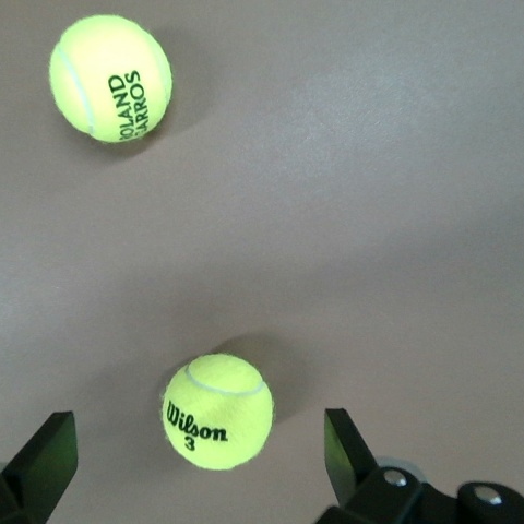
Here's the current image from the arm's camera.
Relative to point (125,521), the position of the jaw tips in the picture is higher.
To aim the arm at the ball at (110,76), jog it 5 centimetres to the left and 15 centimetres up.
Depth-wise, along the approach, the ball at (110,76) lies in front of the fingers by 7 centimetres.
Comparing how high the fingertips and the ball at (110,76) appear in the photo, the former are lower.
